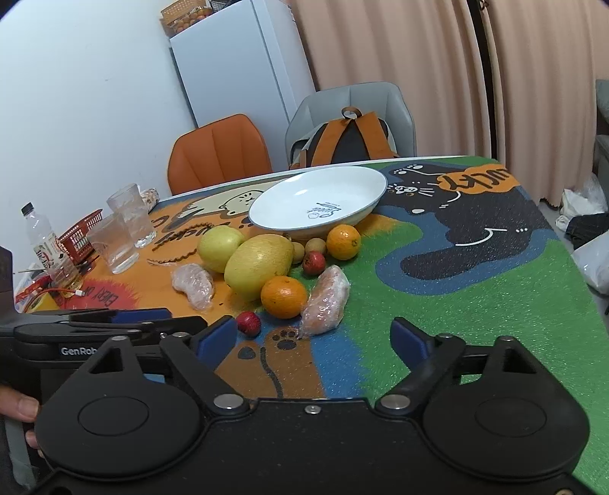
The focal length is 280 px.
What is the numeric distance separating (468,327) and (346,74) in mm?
1585

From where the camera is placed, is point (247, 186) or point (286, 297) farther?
point (247, 186)

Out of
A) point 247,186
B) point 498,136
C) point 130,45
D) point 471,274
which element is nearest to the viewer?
point 471,274

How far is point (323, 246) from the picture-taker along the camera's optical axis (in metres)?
0.328

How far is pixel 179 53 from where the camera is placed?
1033 mm

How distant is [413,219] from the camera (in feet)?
1.182

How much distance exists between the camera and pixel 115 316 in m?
0.198

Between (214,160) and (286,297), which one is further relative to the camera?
(214,160)

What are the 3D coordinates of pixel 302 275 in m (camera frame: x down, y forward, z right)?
(0.028, 0.321, -0.012)

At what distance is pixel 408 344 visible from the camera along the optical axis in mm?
108

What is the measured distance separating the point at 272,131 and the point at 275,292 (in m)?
1.127

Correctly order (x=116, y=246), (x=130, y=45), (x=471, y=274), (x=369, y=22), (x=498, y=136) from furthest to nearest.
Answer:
(x=498, y=136), (x=369, y=22), (x=130, y=45), (x=116, y=246), (x=471, y=274)

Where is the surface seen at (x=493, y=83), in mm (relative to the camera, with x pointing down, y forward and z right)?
(-915, 1116, 992)

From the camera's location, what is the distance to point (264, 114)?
1.171 meters

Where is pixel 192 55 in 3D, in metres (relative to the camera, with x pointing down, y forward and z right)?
(-0.939, 1.035, -0.576)

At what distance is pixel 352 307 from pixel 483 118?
1548 millimetres

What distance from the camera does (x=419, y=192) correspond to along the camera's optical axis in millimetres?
418

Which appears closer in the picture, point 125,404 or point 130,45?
point 125,404

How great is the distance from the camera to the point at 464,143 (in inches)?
55.06

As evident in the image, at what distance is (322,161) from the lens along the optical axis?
2.738 feet

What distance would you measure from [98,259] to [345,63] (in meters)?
1.508

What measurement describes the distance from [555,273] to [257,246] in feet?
1.037

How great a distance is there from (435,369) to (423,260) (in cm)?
23.7
